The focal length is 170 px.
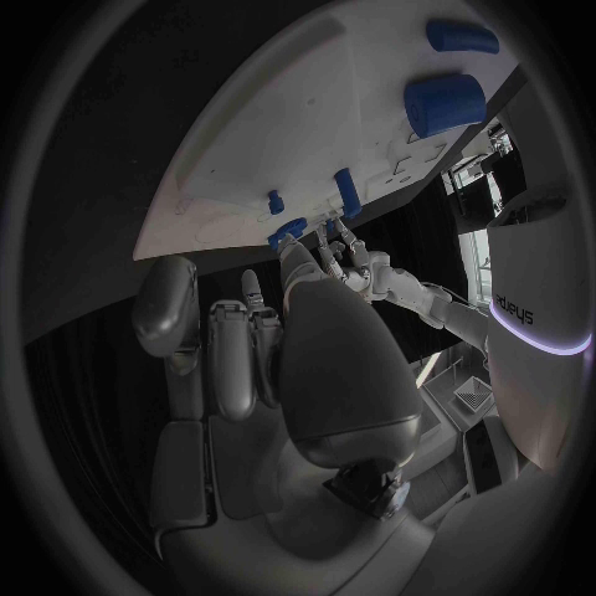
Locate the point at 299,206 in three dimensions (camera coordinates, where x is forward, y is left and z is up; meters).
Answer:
(0.228, -0.008, 0.105)

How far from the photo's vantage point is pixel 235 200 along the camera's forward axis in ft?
0.384

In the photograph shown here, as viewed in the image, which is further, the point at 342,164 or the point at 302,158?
the point at 342,164

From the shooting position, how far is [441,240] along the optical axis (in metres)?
1.078

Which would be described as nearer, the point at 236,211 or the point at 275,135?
the point at 275,135

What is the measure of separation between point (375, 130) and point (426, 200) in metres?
1.508

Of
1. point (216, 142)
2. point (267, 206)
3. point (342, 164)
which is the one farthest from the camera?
point (267, 206)

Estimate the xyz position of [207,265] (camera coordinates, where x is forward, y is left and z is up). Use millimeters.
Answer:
(297, 168, 51)

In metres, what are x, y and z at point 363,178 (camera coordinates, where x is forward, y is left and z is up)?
(0.208, -0.100, 0.140)

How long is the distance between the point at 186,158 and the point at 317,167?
0.319ft

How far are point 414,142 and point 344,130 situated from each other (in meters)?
0.098

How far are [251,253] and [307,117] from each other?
341mm

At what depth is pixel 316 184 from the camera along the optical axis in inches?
5.95

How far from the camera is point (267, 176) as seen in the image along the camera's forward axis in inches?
4.30

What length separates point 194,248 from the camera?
0.193 meters

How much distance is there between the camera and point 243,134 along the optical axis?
2.57 inches

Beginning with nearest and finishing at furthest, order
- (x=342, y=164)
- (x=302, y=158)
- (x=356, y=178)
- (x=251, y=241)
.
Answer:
(x=302, y=158) → (x=342, y=164) → (x=356, y=178) → (x=251, y=241)

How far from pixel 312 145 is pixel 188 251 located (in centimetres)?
18.1

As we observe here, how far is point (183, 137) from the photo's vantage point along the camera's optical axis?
6.6 cm

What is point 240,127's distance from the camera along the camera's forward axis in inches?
2.38

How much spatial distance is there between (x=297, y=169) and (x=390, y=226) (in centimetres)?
144.6

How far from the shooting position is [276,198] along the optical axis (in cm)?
13.1

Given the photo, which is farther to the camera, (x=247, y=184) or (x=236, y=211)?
(x=236, y=211)
